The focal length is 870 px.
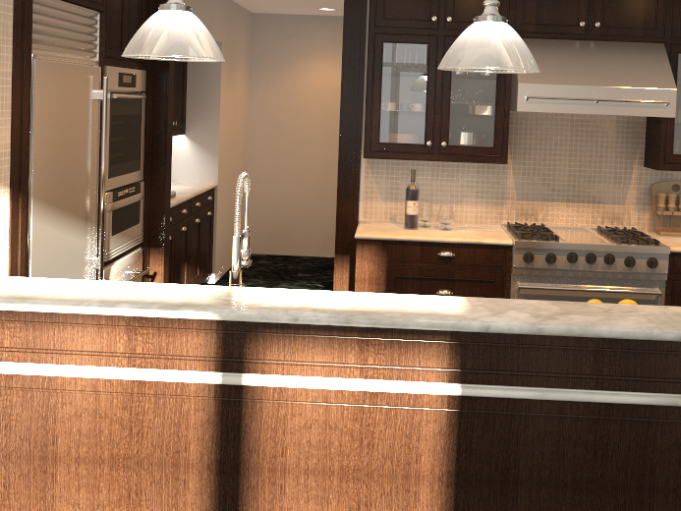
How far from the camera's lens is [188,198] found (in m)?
6.75

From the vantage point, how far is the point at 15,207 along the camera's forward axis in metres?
3.76

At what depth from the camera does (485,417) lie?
2.54m

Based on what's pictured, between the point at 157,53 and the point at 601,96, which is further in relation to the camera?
the point at 601,96

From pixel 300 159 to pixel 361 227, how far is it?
13.1ft

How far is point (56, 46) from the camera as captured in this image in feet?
13.6

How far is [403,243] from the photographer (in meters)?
5.19

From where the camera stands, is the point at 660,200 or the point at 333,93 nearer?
the point at 660,200

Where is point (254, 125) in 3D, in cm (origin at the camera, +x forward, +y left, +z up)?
(926, 93, 140)

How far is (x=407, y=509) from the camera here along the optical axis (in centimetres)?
260

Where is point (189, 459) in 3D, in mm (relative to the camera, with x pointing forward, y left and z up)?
(2620, 435, -581)

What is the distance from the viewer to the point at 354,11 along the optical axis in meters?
5.55

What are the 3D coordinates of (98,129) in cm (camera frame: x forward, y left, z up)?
(473, 132, 69)

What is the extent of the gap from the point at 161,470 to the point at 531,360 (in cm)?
111

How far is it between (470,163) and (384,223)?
27.3 inches

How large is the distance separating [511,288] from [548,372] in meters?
2.71

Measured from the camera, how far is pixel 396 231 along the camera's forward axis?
5331 millimetres

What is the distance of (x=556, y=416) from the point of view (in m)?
2.52

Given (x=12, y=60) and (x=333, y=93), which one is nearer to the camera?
(x=12, y=60)

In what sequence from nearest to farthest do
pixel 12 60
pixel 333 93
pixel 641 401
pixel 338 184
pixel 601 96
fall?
pixel 641 401 → pixel 12 60 → pixel 601 96 → pixel 338 184 → pixel 333 93

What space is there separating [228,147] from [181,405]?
19.1 feet

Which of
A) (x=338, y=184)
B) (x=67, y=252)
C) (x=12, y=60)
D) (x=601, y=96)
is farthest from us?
(x=338, y=184)

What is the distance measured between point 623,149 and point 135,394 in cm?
403
